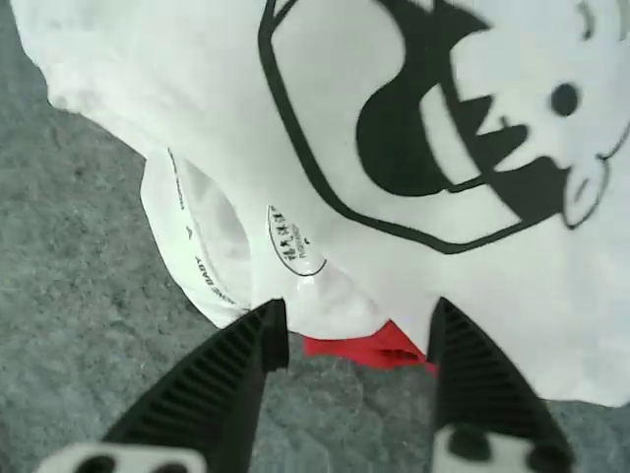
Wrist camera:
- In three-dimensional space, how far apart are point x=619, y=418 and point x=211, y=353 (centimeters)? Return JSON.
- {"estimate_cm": 20.1}
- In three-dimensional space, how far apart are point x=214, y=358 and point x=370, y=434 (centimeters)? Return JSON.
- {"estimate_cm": 13.4}
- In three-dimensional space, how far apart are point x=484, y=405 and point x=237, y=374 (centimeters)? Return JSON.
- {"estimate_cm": 5.2}
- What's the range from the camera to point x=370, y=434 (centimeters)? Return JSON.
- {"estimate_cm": 21.0}
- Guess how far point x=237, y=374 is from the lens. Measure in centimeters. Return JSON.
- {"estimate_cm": 10.0}
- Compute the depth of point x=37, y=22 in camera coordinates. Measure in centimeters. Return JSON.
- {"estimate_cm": 15.4}
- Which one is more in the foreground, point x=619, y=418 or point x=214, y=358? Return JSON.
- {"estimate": "point x=214, y=358"}
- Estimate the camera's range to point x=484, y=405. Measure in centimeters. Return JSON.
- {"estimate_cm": 8.8}
